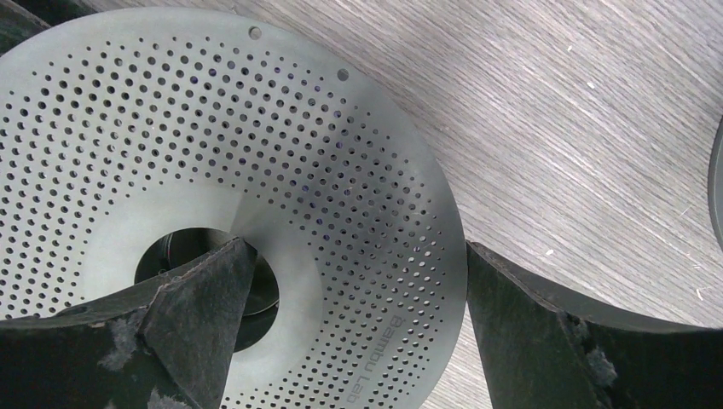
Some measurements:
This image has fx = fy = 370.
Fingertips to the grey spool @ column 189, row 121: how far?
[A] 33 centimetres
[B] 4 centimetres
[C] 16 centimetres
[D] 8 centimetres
[D] 8 centimetres
